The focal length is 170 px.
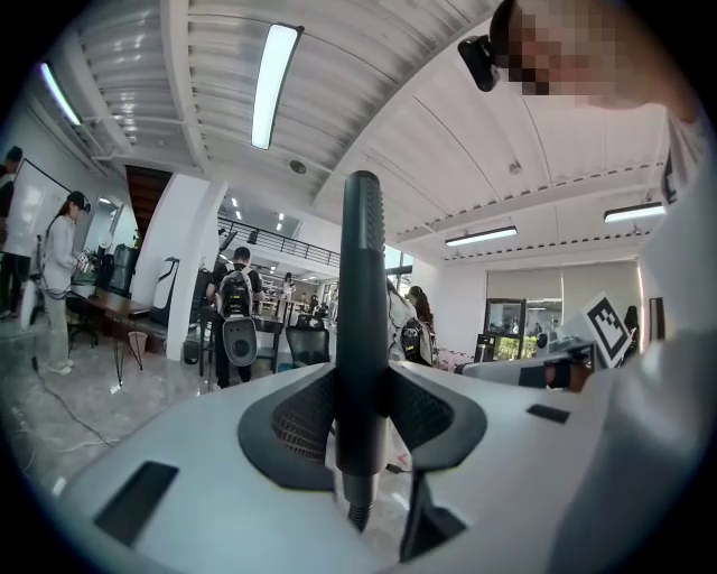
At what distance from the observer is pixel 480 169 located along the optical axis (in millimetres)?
1433

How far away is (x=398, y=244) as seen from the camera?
357.2 centimetres

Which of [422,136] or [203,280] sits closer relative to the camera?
[422,136]

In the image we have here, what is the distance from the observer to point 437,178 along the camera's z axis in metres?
1.780

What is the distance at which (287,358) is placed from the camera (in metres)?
2.150

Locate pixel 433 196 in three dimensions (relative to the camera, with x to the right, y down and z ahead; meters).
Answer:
(1.062, -1.222, 2.132)

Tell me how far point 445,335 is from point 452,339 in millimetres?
202

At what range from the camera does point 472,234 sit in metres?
2.320

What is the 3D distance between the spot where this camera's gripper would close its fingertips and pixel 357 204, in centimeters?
10.3

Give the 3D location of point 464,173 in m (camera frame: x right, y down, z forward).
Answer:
(1.229, -1.270, 1.565)

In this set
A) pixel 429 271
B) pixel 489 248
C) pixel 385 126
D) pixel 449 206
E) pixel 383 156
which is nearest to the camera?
pixel 385 126

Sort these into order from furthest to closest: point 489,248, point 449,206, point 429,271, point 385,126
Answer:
1. point 429,271
2. point 489,248
3. point 449,206
4. point 385,126

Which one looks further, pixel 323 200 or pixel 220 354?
pixel 323 200

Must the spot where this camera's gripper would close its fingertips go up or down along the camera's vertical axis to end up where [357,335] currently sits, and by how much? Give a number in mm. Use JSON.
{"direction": "up", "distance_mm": 28}

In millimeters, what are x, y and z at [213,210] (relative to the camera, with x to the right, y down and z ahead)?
(-2045, -1033, 1860)

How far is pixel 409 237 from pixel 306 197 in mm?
2071

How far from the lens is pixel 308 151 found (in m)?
1.693

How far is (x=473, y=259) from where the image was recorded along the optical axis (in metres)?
3.745

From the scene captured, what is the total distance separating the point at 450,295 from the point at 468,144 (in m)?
3.668

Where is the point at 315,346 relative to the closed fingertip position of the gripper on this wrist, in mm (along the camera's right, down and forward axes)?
(-449, 611, 1558)

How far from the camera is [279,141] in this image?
1.536 meters

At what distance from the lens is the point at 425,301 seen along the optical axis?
1.865 metres

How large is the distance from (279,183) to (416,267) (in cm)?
427.7

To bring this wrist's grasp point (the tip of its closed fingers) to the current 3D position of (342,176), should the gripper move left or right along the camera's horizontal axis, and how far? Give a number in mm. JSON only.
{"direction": "left", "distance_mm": 218}

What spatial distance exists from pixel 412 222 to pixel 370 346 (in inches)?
127.33

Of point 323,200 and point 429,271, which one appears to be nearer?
point 323,200

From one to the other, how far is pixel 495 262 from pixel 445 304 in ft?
5.409
